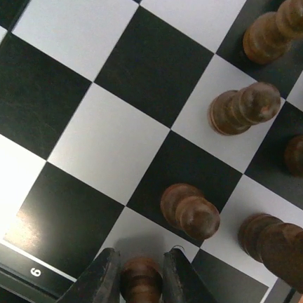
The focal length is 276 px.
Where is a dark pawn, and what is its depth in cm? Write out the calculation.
Pixel: (142, 287)
Endpoints: (122, 296), (160, 296)
Size in the image = 160 - 122 = 38 px
Real size ≈ 1.2 cm
Distance = focal length × real size / size in the image = 276 × 1.2 / 38 = 8.7 cm
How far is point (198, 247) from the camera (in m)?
0.101
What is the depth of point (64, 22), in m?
0.093
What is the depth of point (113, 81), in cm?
9.5
